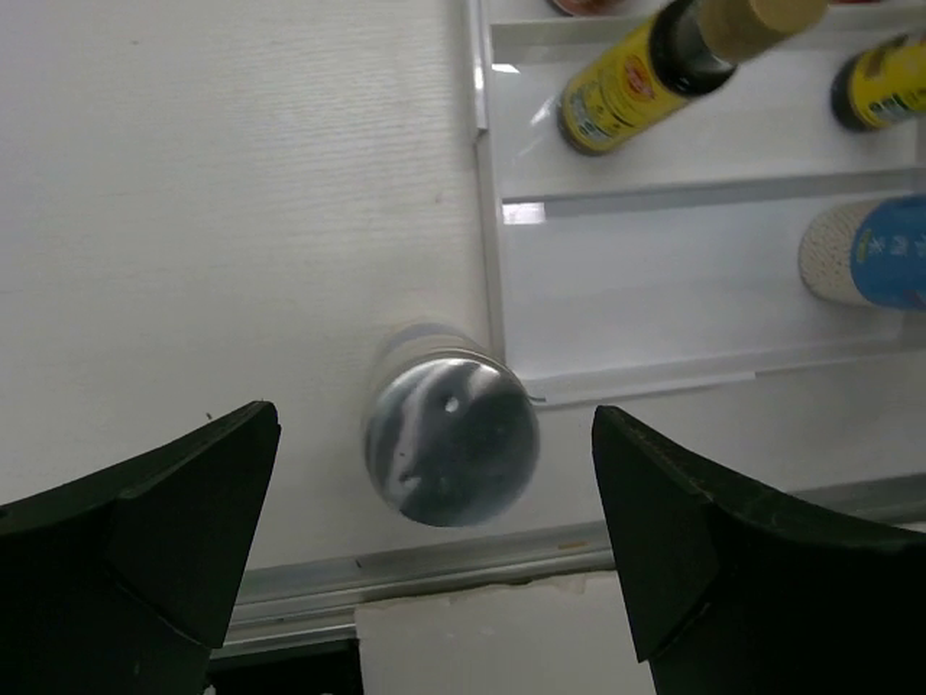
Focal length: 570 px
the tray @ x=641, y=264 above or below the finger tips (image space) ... above
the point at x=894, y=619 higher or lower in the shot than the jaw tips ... lower
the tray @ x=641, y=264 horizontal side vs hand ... right
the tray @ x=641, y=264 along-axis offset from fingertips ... 16.5 centimeters
